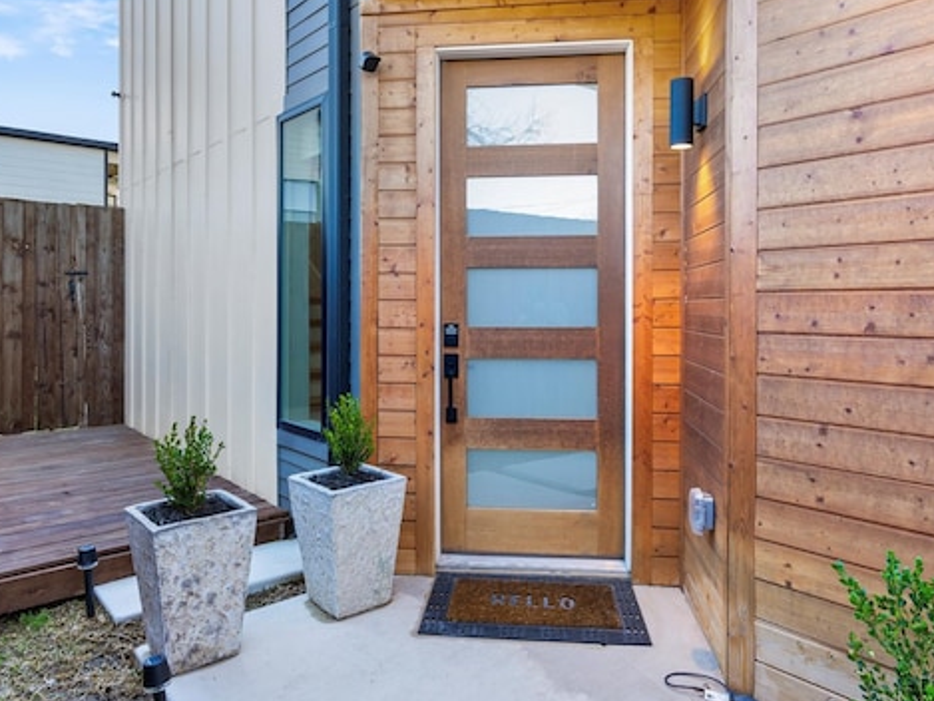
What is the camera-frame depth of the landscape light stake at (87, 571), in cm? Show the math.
Edge pixels: (87, 544), (87, 618)
Actual span across the view ≈ 30.7 cm
Apparent span = 618 − 544 = 74 px
Focal length ≈ 630 px
Depth = focal length × actual span ÷ apparent span = 630 × 30.7 ÷ 74 = 261.4 cm
